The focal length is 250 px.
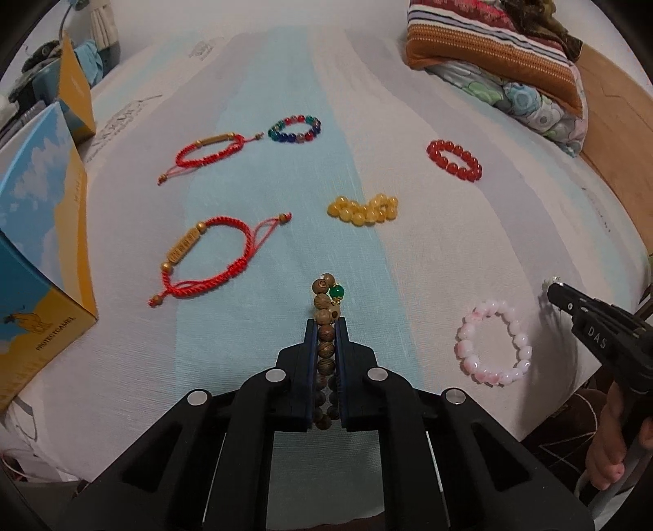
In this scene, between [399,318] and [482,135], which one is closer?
[399,318]

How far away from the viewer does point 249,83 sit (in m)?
0.362

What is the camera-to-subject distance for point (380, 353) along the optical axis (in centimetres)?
14.2

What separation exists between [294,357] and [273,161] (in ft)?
0.615

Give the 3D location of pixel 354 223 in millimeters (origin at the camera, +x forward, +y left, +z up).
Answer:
(189, -23, 35)

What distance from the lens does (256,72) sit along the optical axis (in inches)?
16.20

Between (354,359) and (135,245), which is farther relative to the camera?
(135,245)

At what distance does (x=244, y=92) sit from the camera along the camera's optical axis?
0.330m

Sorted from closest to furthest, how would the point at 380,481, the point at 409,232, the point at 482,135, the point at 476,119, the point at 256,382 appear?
the point at 256,382 → the point at 380,481 → the point at 409,232 → the point at 482,135 → the point at 476,119

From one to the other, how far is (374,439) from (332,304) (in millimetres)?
82

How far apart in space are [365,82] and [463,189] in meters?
0.365

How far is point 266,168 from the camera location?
0.692ft

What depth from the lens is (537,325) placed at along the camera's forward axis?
0.161m

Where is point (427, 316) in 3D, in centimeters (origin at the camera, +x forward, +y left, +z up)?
(15.7, -6.9, -3.2)

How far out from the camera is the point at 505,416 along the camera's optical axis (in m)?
0.122

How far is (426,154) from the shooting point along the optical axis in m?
0.263

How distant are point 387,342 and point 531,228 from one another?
0.247 m

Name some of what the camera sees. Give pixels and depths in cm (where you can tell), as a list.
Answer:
- pink bead bracelet (525, 347)
- floral quilt (522, 97)
- striped bed sheet (245, 82): 36.5 cm
- yellow box (76, 90)
- yellow bead bracelet (363, 209)
- brown wooden bead bracelet (325, 302)
